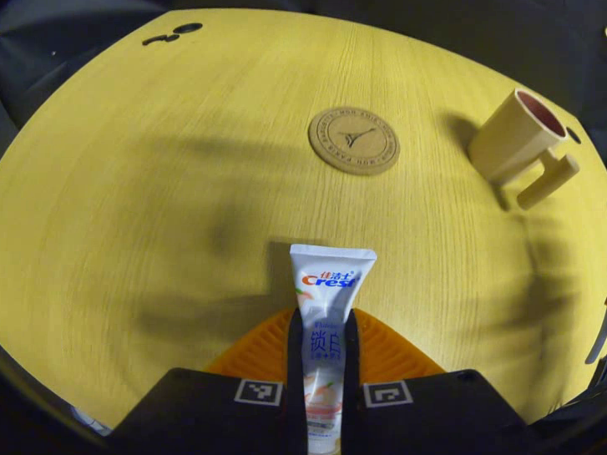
When the white toothpaste tube and the round coaster are compared by camera distance, the farther is the round coaster.
The real-world width of the round coaster is close to 9.2 cm.
Straight-line distance, the round coaster at (351,135) to the white toothpaste tube at (330,267): 16.1 cm.
